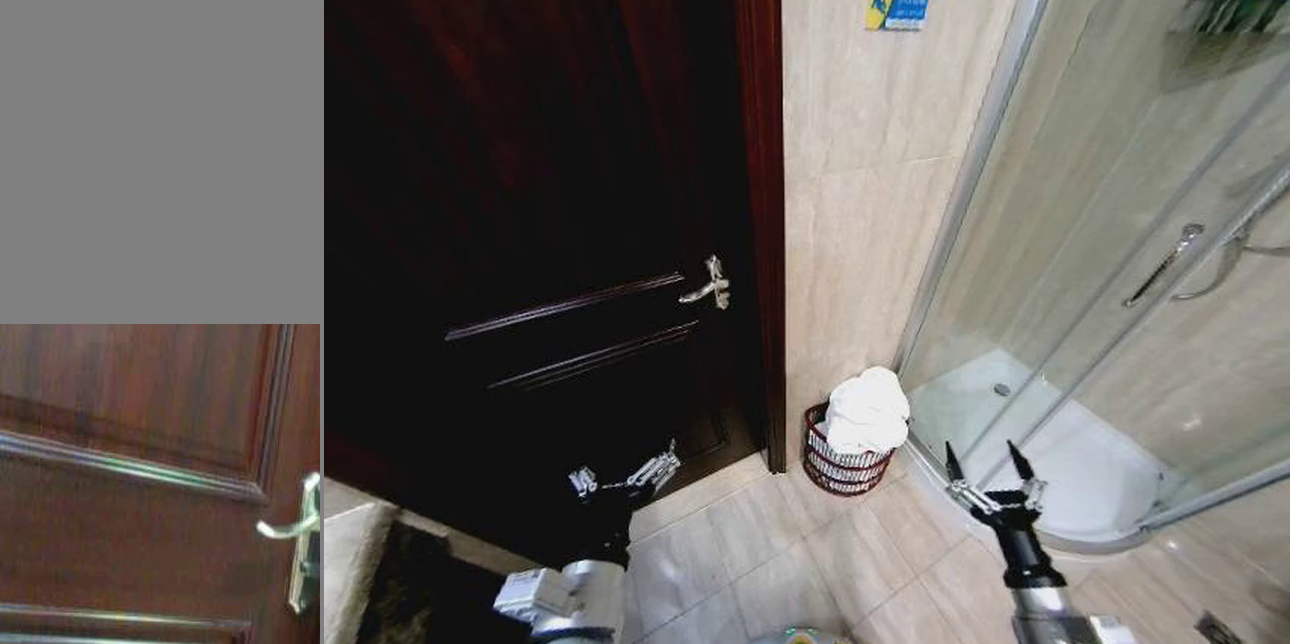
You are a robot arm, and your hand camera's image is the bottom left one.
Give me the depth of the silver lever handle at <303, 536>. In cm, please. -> 53.2 cm
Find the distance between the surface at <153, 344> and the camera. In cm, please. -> 48.5 cm
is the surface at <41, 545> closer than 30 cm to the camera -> no
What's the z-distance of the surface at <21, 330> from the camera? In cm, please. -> 45.7 cm
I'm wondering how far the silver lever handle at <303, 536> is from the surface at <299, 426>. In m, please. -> 0.106 m
